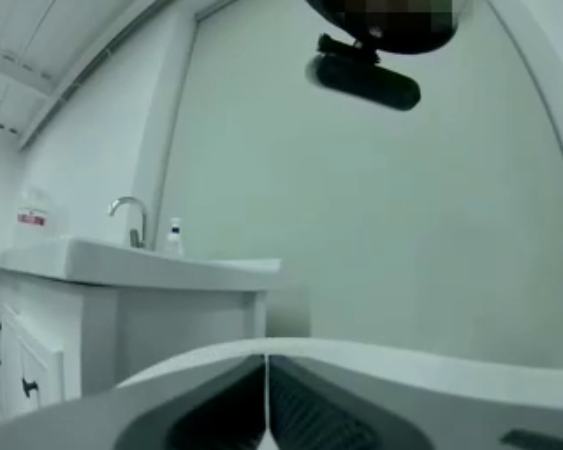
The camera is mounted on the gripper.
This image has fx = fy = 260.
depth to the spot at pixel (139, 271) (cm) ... 32.3
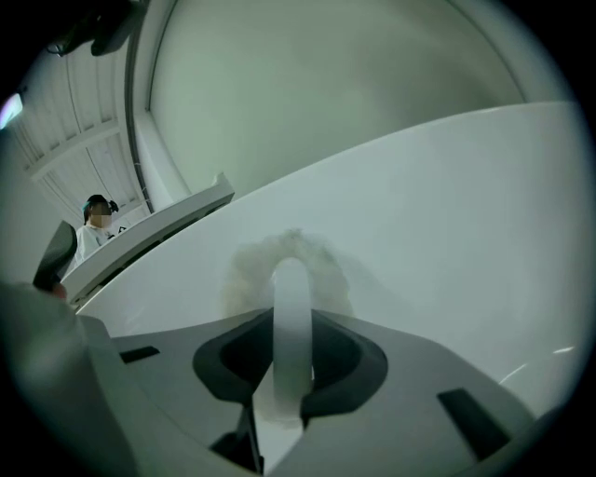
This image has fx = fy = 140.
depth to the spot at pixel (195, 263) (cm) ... 13.7
